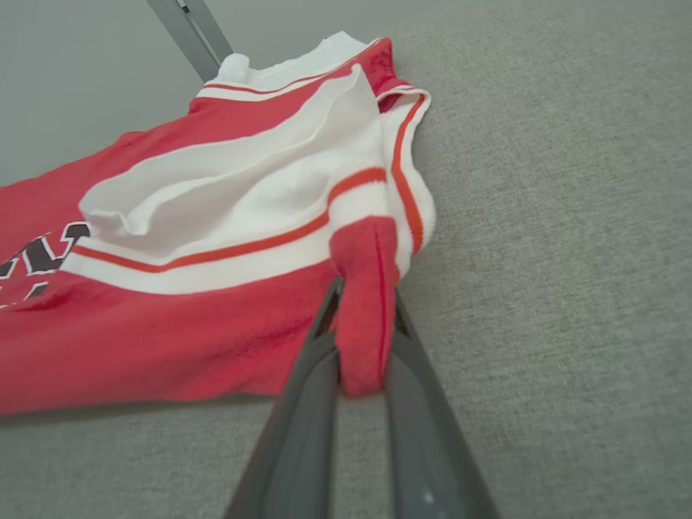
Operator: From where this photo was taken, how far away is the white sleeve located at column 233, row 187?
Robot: 15.0 centimeters
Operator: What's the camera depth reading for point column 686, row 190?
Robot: 12.3 centimeters
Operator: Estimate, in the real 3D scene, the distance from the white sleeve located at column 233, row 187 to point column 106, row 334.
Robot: 7.5 centimeters
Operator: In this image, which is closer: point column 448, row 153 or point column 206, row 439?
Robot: point column 206, row 439
